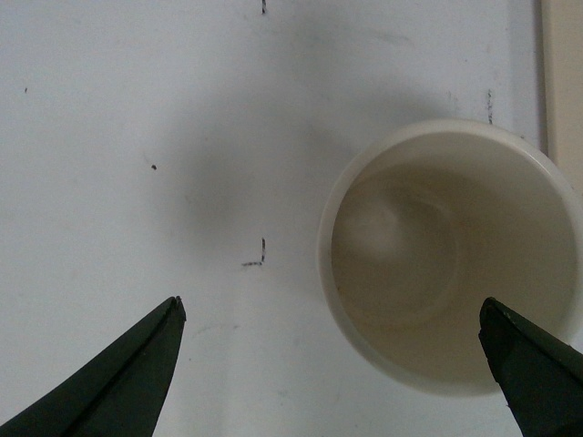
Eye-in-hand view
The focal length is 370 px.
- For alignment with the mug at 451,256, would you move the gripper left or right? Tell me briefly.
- My answer: right.
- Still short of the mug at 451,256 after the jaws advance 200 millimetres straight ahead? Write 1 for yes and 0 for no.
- 0
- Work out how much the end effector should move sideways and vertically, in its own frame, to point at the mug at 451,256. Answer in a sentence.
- The gripper should go 79 millimetres to the right and 45 millimetres down.
